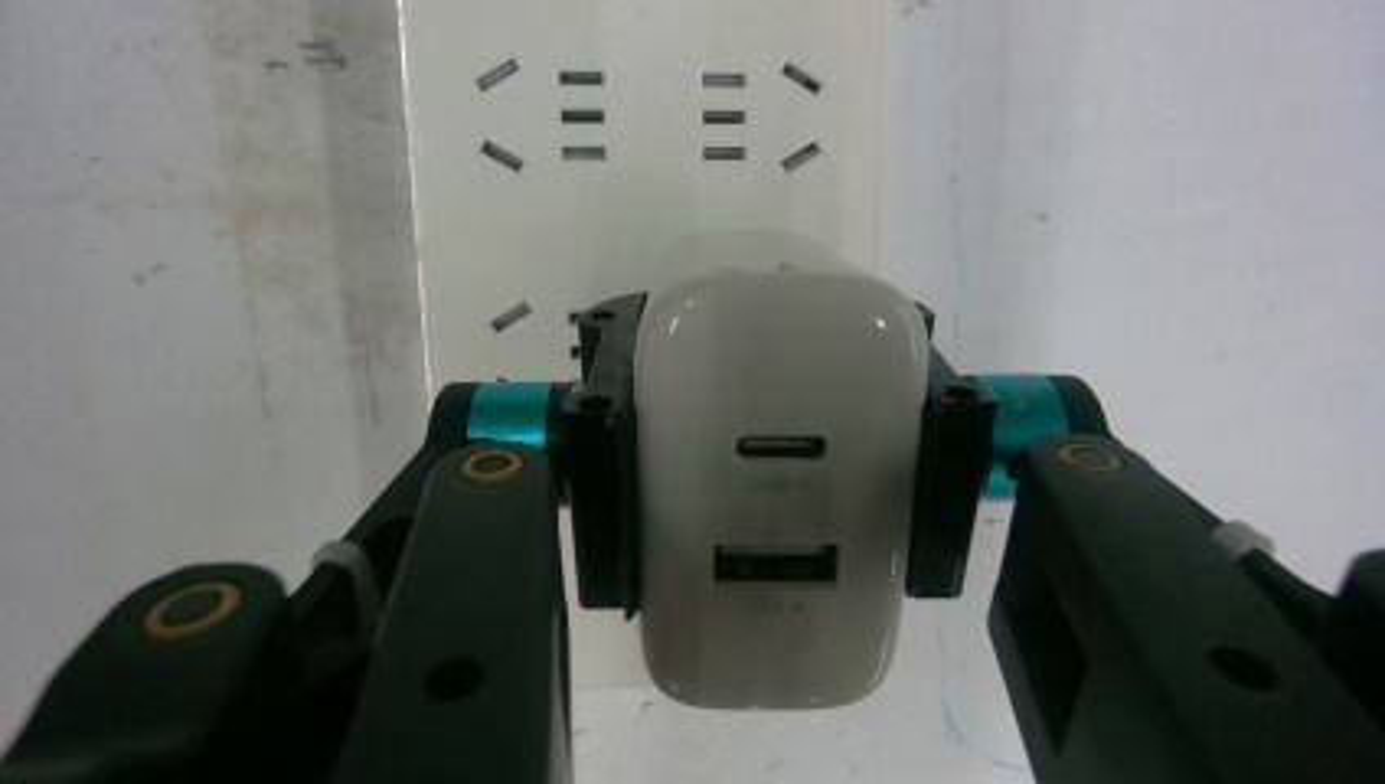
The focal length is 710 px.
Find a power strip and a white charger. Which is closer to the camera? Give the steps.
Power strip: pixel (628, 122), depth ~ 12.6 cm
White charger: pixel (782, 344), depth ~ 8.1 cm
Compare the depths: 8.1 < 12.6
Closer to the camera: white charger
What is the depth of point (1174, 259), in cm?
17.4
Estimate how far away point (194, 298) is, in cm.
15.1
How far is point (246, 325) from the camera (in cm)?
15.3
